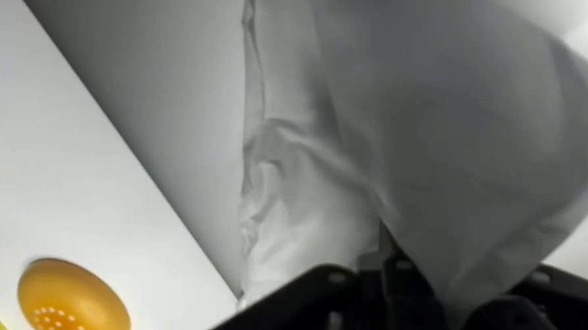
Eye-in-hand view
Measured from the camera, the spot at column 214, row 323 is 26.6 centimetres away.
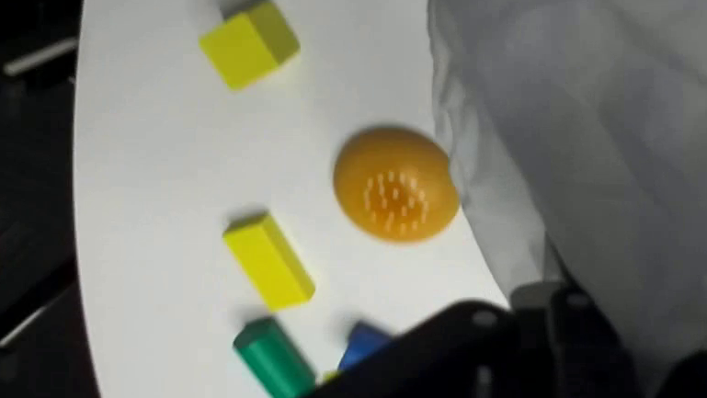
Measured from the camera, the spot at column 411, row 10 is 32.4 centimetres away.
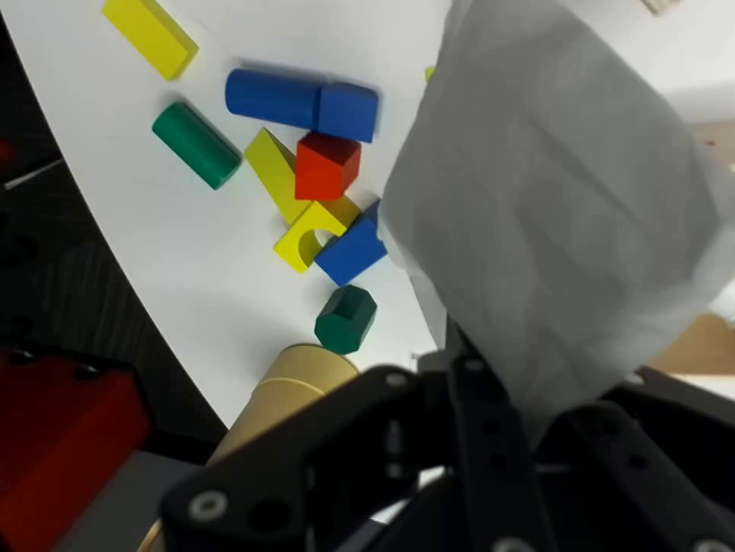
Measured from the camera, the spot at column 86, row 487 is 189.6 centimetres away.
